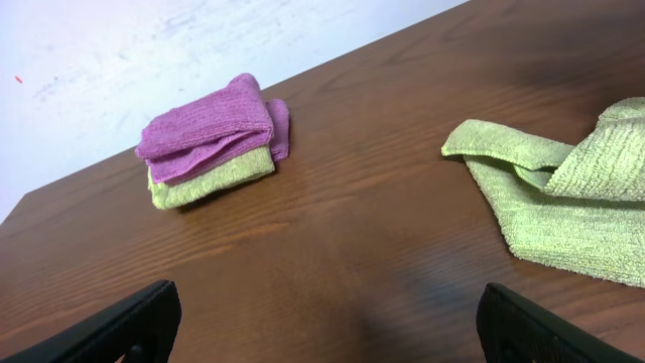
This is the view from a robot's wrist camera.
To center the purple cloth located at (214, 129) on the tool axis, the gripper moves 12.1 cm left and 3.3 cm down.
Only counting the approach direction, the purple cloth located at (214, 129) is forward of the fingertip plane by 27.3 cm.
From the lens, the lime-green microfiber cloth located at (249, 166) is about 37.7 cm away.
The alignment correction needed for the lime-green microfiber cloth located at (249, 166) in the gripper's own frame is 8.7 cm left and 7.8 cm down.
